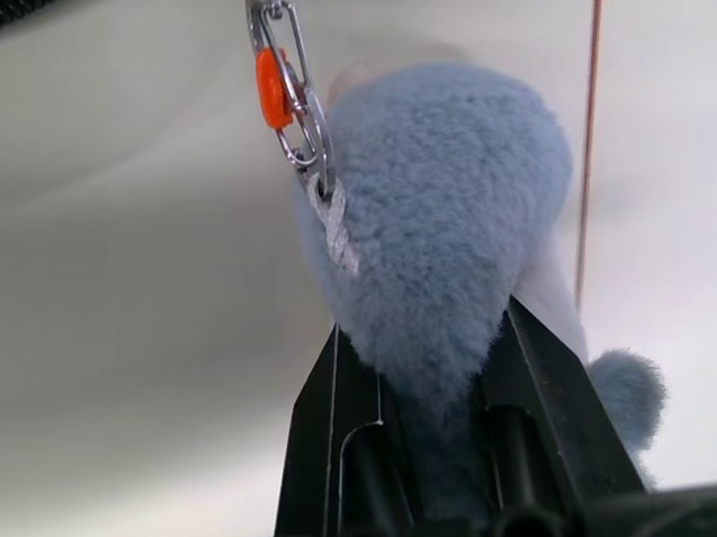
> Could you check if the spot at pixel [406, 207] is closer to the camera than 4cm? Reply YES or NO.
NO.
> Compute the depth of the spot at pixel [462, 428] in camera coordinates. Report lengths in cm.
About 6.4cm.
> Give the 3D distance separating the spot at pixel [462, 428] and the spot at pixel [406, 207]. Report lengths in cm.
About 2.8cm.
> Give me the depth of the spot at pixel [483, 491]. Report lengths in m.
About 0.064m.
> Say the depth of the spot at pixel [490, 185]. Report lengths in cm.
About 6.7cm.
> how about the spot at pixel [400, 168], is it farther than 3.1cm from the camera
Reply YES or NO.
YES.
